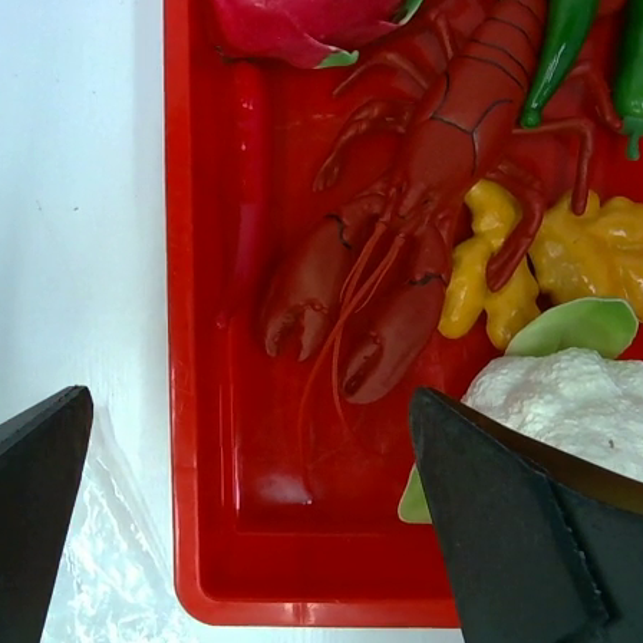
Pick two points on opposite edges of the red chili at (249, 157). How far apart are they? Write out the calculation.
Real size ≈ 13.6 cm
Opposite edges: (240, 304), (255, 65)
Size in pixels = √((255 − 240)² + (304 − 65)²) = 239 px
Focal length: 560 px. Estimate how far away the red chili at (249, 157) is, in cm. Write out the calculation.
Distance = focal length × real size / size in pixels = 560 × 13.6 / 239 = 31.9 cm
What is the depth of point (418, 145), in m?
0.283
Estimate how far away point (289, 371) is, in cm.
33.5
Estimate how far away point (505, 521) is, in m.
0.094
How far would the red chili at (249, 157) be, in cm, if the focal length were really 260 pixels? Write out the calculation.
Distance = focal length × real size / size in pixels = 260 × 13.6 / 239 = 14.8 cm
